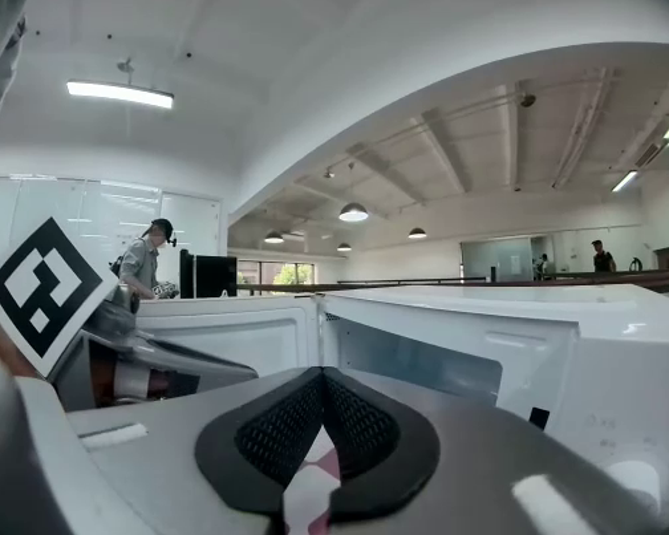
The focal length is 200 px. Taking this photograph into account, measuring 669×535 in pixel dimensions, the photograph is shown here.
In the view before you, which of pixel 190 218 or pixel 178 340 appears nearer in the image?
pixel 178 340

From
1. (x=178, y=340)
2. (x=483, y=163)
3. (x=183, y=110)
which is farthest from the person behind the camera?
(x=483, y=163)

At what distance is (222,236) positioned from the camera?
286.7cm

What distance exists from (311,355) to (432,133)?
408.0cm

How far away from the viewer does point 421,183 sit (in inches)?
184.49

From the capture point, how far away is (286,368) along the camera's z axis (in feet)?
1.078

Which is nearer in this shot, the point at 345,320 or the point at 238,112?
the point at 345,320

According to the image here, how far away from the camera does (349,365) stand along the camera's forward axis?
386mm

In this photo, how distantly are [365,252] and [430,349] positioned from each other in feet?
17.419

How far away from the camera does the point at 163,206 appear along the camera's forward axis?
2216mm

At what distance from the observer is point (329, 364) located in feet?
1.166

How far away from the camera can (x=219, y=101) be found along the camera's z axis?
2099 mm

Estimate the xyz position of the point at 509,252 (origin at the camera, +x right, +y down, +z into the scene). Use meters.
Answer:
(4.272, -0.338, 4.059)

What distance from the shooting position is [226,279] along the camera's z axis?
152.9cm

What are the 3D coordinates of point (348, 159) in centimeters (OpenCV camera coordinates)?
(28.1, -205.8, 356.0)

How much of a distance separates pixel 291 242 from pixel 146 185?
3.635 m

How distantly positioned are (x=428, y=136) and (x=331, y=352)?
413.3 cm

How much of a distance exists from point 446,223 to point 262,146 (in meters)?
4.775

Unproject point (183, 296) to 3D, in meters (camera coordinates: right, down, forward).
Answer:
(-0.932, 0.186, 1.056)

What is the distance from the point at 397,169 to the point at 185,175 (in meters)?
4.168

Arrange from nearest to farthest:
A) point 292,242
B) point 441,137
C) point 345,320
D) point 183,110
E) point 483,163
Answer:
point 345,320, point 183,110, point 441,137, point 483,163, point 292,242

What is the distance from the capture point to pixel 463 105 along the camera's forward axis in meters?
2.314
